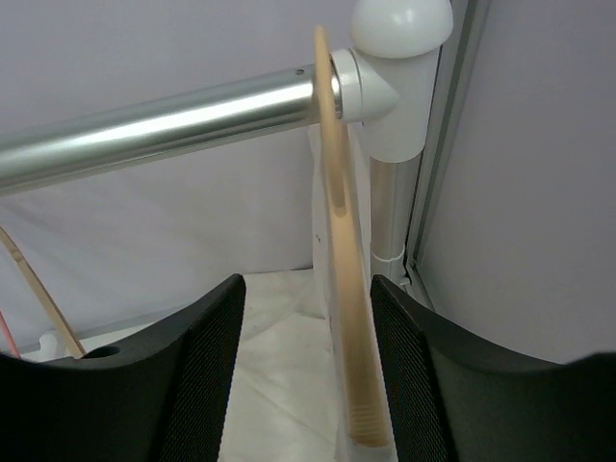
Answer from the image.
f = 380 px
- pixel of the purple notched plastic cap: No purple notched plastic cap in view
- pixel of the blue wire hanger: Not found
